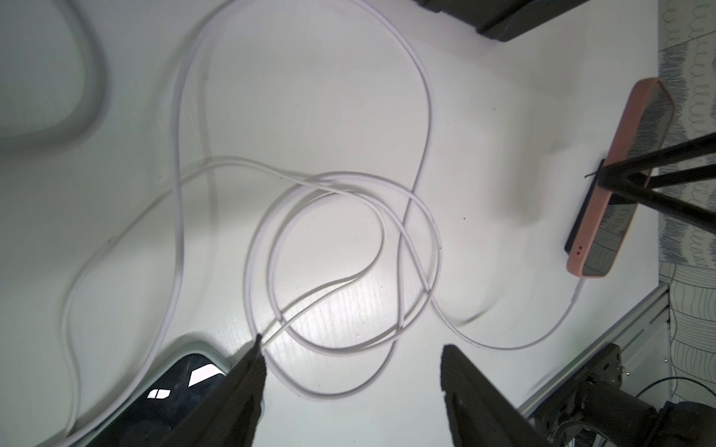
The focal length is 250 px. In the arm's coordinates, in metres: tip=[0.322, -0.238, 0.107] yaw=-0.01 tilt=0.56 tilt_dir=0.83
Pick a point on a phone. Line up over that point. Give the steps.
Phone: at (605, 215)
Where the gripper would land: (304, 284)
Error right in the image ≈ 0.257 m
Error up in the image ≈ 0.045 m
Image right, in the arm's axes = (cos(yaw), sin(yaw)) = (cos(-0.01), sin(-0.01)) = (1.000, -0.010)
Image up, in the arm's axes = (-sin(yaw), cos(yaw)) = (0.010, 1.000)
Move = error right × image right + error up × image up = 0.257 × (1.000, -0.010) + 0.045 × (0.010, 1.000) = (0.257, 0.042) m
New position = tip + move = (0.322, -0.238) + (0.257, 0.042) = (0.579, -0.196) m
Distance to move = √(0.257² + 0.042²) = 0.260 m
Already lined up (within 0.02 m)? 0.260 ≥ 0.02, so no
